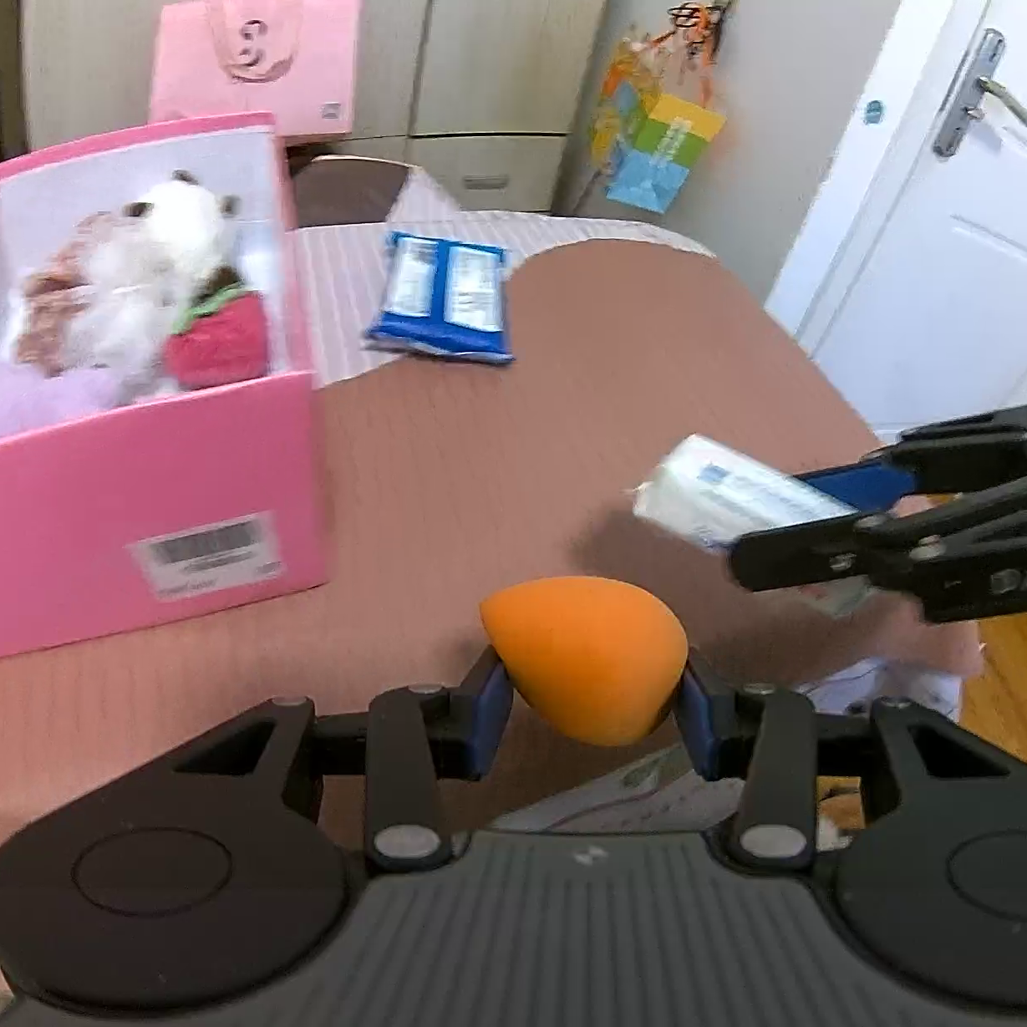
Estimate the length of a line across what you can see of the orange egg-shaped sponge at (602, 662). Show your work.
True span ≈ 4.4 cm
Edges: (553, 577), (644, 736)
Span in pixels = √((644 − 553)² + (736 − 577)²) = 183 px
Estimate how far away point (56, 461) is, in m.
0.126
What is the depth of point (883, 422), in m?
1.181
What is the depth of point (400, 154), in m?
0.988
